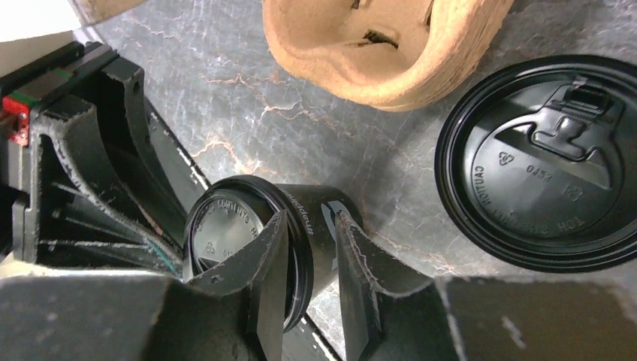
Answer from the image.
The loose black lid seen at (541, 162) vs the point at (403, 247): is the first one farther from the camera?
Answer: nope
